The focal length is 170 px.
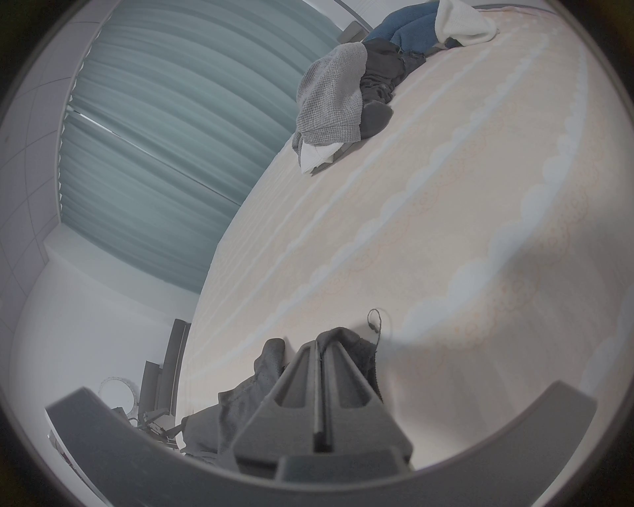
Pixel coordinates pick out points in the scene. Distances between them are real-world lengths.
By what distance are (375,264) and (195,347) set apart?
733 millimetres

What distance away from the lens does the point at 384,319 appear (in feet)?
0.307

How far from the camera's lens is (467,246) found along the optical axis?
7.3 cm

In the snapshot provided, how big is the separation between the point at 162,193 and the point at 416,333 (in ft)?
6.857

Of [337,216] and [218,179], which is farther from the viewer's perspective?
[218,179]

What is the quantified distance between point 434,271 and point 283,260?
0.175 meters

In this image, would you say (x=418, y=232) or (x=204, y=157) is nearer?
(x=418, y=232)

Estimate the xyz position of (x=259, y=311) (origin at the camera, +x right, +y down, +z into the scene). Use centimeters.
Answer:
(-7.6, 7.6, 21.5)

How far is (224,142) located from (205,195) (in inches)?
21.02

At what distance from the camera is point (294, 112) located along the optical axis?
43.08 inches

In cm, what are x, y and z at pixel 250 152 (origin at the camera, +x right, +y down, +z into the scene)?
(-54.7, -84.4, 124.5)

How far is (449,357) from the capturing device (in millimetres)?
59

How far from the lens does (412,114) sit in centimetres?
14.7

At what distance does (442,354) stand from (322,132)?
0.247 metres

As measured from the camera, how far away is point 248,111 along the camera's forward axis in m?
1.031

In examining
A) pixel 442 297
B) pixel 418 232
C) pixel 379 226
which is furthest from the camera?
pixel 379 226

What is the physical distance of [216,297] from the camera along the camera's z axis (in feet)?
1.660

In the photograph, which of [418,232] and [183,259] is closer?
[418,232]

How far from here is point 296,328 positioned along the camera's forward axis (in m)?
0.146

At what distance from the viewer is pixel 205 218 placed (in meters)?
1.566

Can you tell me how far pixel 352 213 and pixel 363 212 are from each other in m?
0.013

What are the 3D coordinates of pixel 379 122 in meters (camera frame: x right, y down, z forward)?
(0.080, -0.166, 0.177)

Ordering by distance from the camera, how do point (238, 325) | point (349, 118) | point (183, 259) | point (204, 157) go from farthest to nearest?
point (183, 259)
point (204, 157)
point (238, 325)
point (349, 118)
